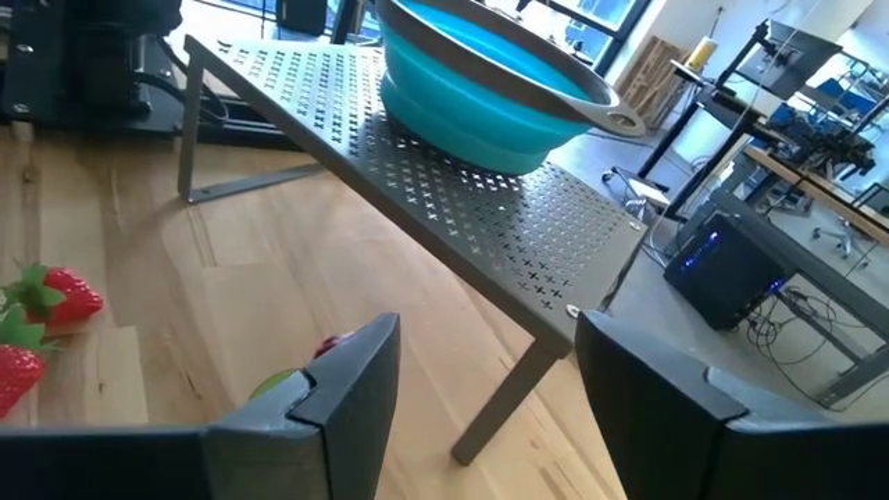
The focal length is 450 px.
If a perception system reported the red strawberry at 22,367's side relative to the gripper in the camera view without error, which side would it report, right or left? left
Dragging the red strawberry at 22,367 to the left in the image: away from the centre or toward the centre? away from the centre
